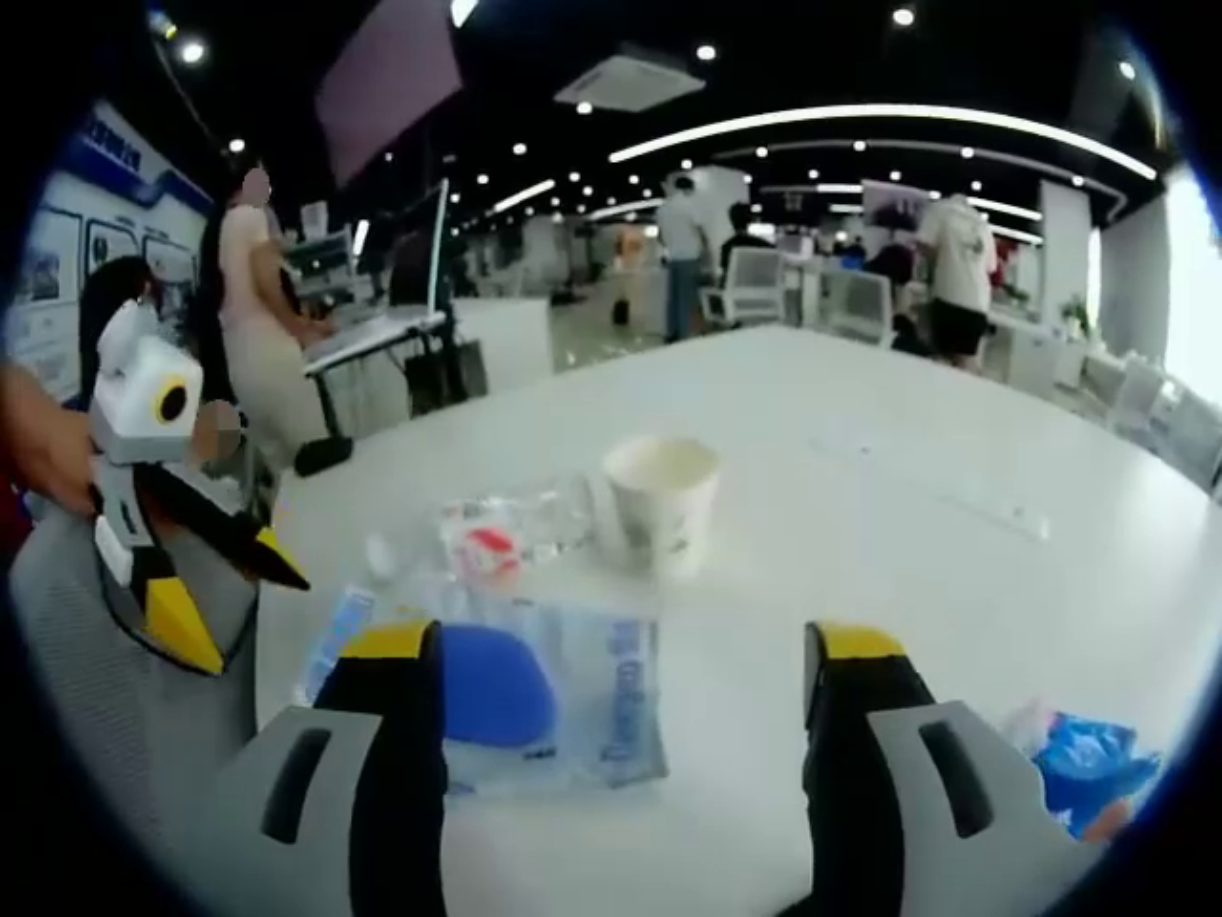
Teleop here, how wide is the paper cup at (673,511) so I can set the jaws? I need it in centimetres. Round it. 6cm
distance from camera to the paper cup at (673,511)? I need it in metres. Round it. 0.23m
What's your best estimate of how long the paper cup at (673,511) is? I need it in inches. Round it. 4in
